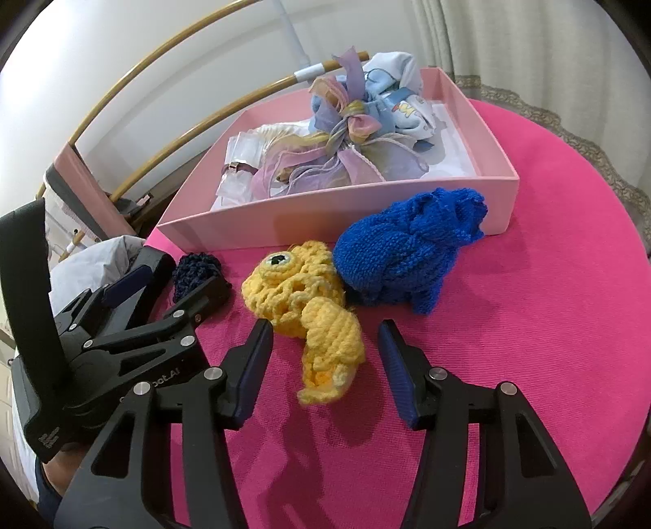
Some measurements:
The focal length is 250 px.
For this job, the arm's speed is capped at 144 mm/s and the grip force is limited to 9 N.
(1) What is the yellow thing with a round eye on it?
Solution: It looks like a knitted or crocheted yellow toy.
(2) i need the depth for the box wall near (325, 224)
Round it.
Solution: Approximately 0.16 metres.
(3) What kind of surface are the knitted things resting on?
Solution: They are resting on a round table with a bright pink covering.
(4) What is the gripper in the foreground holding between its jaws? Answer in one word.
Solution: Nothing
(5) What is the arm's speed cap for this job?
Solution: 144 mm/s
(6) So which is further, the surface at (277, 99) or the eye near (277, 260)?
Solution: I think the surface at (277, 99).
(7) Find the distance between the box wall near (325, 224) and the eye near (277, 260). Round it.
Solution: It's about 0.04 metres.
